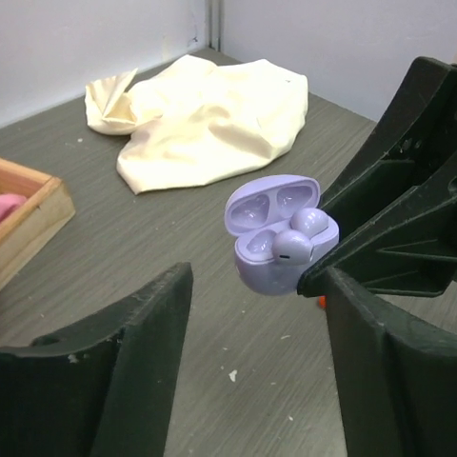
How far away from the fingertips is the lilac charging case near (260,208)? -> 2.9cm
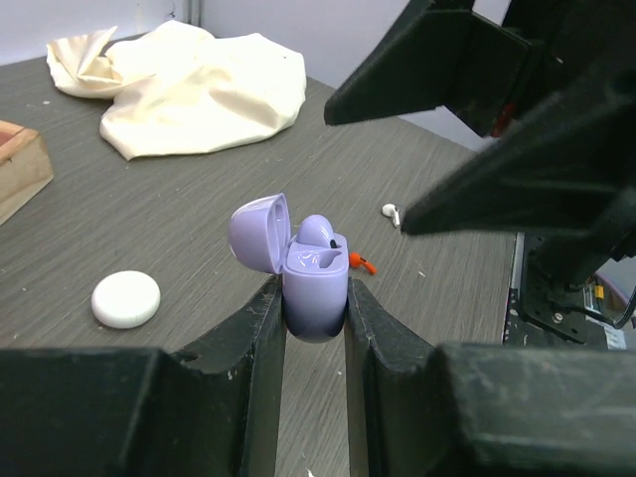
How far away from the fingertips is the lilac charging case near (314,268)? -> 3.5cm
